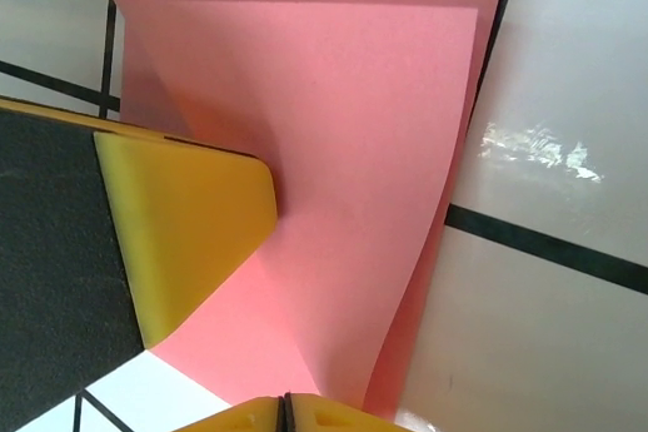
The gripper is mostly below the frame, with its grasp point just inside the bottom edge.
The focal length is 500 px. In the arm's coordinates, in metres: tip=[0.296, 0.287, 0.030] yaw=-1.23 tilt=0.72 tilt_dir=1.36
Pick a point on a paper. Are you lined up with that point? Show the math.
Paper: pixel (315, 54)
Spot straight below the gripper: (336, 386)
Offset right in the image: about -0.002 m
Offset up in the image: about 0.070 m
Image right, in the arm's axes = (cos(yaw), sin(yaw)) = (cos(-1.23), sin(-1.23)) = (0.334, -0.942)
Image up, in the arm's axes = (-sin(yaw), cos(yaw)) = (0.942, 0.334)
Move = offset right * image right + offset up * image up = -0.002 * (0.334, -0.942) + 0.070 * (0.942, 0.334) = (0.065, 0.025) m
Target = tip + move = (0.296, 0.287) + (0.065, 0.025) = (0.361, 0.312) m
Distance to move = sqrt(0.065^2 + 0.025^2) = 0.070 m
Lined up (within 0.02 m)? 0.070 >= 0.02, so no
